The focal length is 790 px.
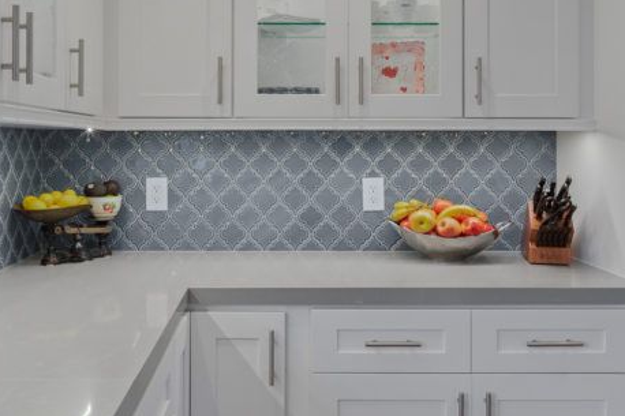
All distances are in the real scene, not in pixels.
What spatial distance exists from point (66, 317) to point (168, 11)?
116cm

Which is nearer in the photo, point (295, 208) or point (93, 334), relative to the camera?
point (93, 334)

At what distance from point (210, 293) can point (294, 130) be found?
710 millimetres

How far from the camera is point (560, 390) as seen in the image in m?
2.14

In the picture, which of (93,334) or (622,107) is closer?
(93,334)

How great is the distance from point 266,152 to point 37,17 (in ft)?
3.70

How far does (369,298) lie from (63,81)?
96 centimetres

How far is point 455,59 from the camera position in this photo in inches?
97.4

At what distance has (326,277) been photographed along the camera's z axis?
2248mm

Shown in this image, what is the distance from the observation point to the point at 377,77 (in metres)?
2.48

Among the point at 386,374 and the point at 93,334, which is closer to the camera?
the point at 93,334

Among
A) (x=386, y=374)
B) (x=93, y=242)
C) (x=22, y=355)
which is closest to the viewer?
(x=22, y=355)

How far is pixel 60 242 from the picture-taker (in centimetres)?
251

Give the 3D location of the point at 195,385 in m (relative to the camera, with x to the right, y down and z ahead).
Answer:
(-0.31, 0.48, 2.12)

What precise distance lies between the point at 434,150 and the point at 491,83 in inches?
14.8

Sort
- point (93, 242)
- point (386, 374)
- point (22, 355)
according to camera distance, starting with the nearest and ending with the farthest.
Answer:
point (22, 355), point (386, 374), point (93, 242)

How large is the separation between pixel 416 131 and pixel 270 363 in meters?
0.98

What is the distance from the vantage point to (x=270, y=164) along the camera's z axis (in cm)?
276

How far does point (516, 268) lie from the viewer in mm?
2454

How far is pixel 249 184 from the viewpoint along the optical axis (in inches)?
109

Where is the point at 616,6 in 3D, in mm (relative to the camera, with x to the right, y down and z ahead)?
(880, -586, 2321)

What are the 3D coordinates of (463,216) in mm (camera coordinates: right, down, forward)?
(479, 27, 2525)

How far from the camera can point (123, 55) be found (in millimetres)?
2455
